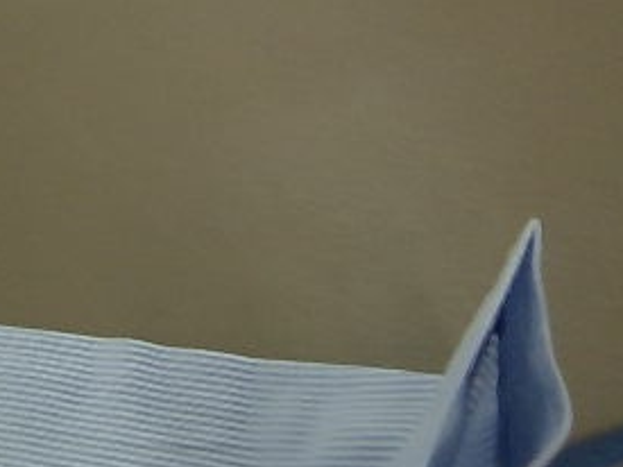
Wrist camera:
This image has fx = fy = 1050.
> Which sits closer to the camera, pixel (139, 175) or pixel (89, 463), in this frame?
pixel (89, 463)
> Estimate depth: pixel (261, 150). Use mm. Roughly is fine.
365 mm
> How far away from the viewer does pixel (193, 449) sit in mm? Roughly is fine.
308 mm
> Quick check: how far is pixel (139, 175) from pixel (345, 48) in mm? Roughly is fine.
88 mm
